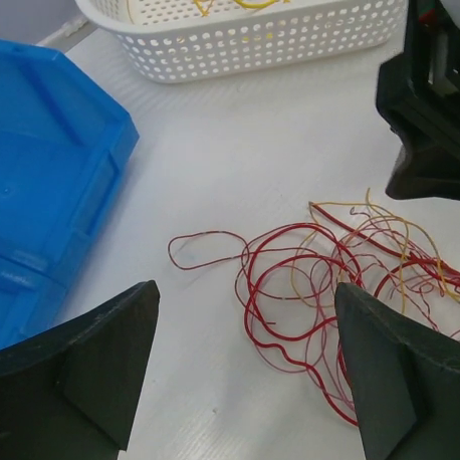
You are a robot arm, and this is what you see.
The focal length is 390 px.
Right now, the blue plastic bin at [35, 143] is 13 inches from the gripper tips.
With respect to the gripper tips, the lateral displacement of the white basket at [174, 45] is 3 inches to the left.
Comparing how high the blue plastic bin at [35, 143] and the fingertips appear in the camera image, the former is higher.
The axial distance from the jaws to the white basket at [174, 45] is 11 inches.
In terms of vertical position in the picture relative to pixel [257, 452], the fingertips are further up.
